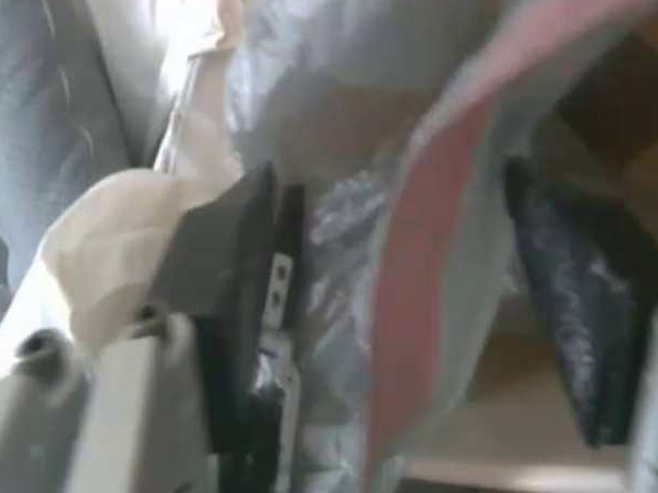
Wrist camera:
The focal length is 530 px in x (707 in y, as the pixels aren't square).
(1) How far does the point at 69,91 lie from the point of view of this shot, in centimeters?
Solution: 51.8 cm
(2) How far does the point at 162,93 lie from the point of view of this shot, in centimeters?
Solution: 54.3 cm
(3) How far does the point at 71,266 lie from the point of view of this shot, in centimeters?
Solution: 33.8 cm
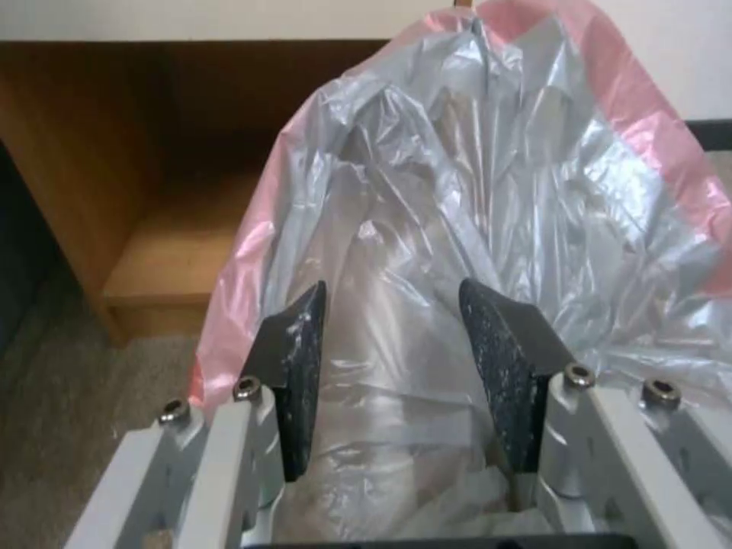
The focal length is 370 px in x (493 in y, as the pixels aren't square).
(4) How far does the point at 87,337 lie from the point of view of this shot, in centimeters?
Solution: 45.6 cm
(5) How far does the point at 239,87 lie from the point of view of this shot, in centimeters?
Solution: 58.1 cm
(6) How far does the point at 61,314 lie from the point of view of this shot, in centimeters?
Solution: 47.3 cm
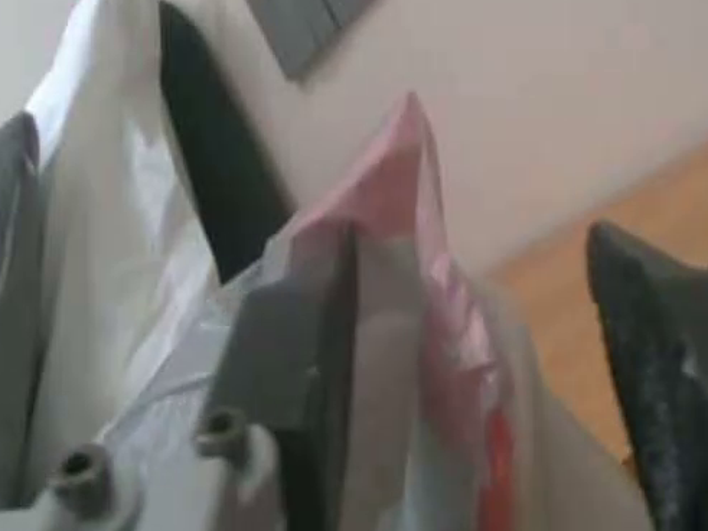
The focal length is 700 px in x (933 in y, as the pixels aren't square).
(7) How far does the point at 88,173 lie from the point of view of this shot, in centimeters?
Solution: 75.5 cm
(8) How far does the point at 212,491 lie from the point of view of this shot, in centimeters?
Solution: 7.9 cm
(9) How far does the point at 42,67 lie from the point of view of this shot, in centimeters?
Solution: 99.8 cm
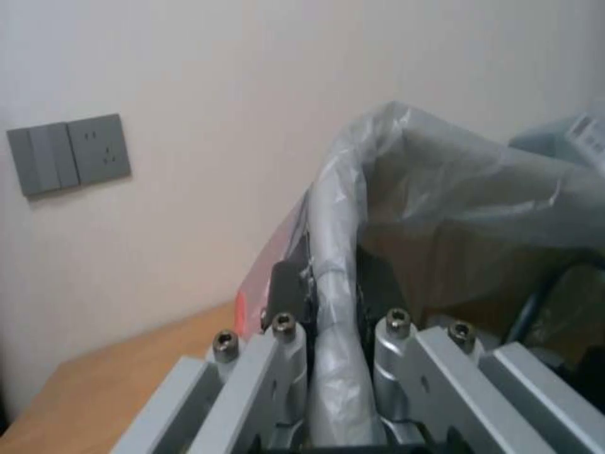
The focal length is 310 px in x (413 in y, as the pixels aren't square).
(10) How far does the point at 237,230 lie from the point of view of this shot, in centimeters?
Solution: 68.1 cm
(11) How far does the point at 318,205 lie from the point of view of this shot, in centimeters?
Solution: 13.0 cm
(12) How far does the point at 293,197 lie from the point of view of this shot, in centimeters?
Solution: 71.7 cm
